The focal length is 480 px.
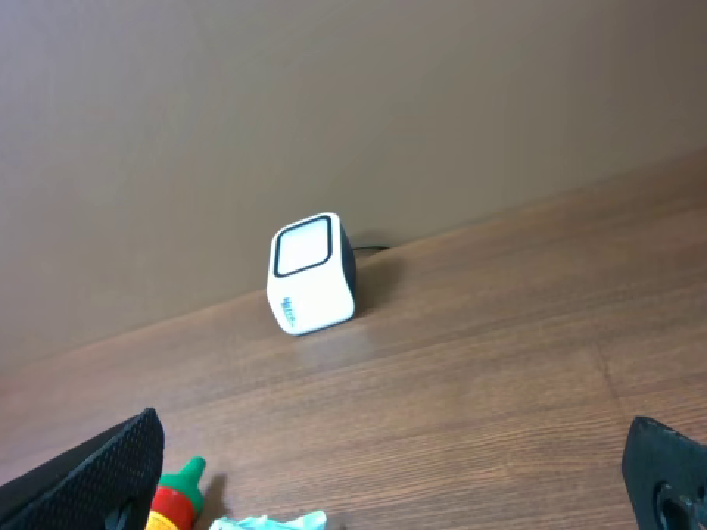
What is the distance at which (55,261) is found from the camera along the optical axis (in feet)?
2.378

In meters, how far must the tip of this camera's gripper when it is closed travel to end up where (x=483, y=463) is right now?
0.233

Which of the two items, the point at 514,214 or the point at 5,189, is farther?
the point at 5,189

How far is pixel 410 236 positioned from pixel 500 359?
290mm

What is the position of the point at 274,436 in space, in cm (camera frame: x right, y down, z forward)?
(-6.5, 14.4, 40.6)

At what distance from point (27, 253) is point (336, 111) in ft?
1.653

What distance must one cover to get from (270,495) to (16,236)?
589mm

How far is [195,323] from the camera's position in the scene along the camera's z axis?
27.27 inches

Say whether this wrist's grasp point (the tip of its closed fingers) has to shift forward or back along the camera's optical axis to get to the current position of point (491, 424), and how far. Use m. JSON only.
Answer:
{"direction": "forward", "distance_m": 0.225}

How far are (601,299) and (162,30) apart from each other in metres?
0.540

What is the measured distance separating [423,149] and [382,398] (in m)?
0.318

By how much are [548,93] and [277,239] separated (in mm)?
358

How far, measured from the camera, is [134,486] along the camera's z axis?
0.292 ft

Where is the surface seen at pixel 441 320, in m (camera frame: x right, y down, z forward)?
(0.084, 0.053, 0.451)

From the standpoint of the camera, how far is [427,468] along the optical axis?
0.311 metres

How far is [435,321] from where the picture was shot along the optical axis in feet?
1.483

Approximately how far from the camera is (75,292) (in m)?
0.748

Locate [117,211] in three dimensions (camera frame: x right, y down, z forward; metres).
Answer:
(-0.318, -0.073, 0.673)

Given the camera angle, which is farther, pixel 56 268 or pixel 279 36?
pixel 56 268

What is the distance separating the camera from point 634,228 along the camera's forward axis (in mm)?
449

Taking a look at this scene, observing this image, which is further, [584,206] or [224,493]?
[584,206]

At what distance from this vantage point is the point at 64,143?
2.086 ft

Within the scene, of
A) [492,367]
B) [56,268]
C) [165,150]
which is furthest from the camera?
[56,268]

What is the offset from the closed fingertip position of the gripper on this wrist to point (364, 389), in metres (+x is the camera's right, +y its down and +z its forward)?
(0.003, 0.072, 0.316)

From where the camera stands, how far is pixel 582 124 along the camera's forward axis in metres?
0.537

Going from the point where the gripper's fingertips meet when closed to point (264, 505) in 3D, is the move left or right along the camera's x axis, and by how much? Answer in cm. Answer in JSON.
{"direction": "left", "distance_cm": 7.0}

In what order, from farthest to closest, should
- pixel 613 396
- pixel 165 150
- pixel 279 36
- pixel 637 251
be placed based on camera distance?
pixel 165 150
pixel 279 36
pixel 637 251
pixel 613 396
